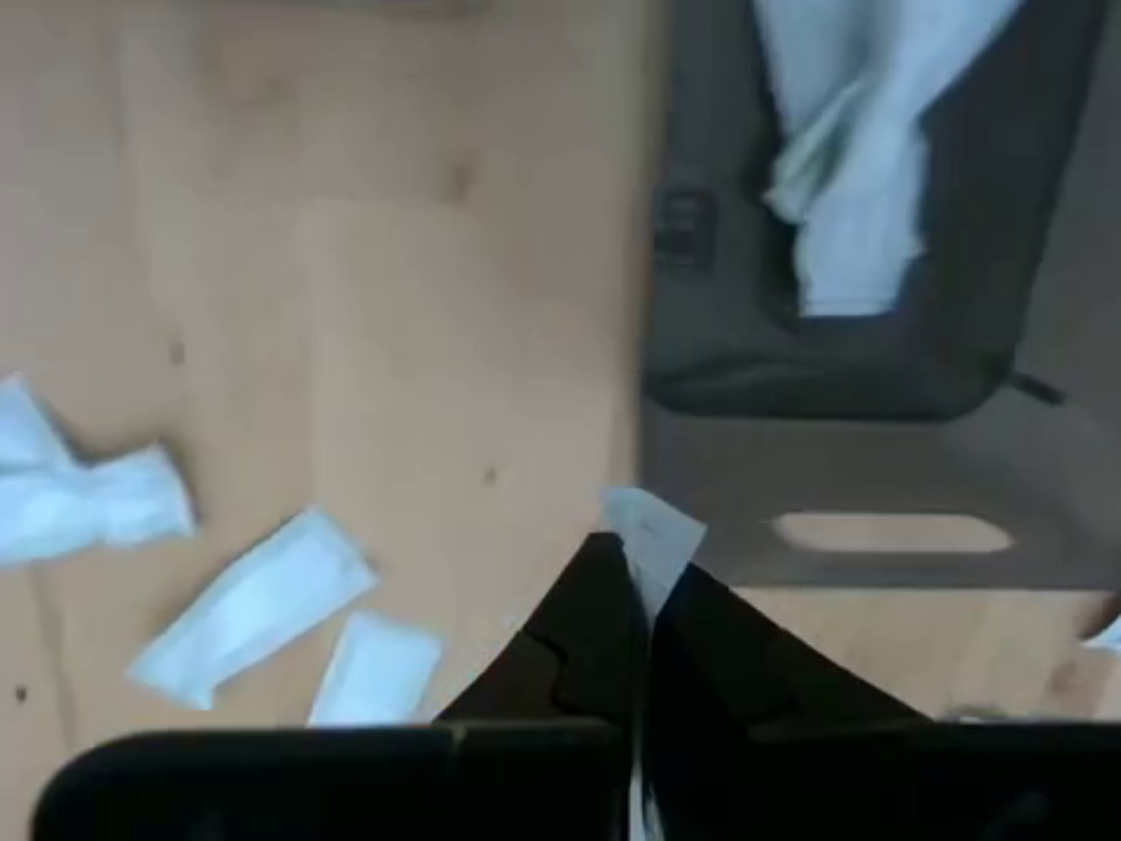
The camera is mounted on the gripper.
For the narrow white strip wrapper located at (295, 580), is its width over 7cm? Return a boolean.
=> false
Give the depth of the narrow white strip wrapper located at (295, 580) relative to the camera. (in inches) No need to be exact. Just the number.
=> 10
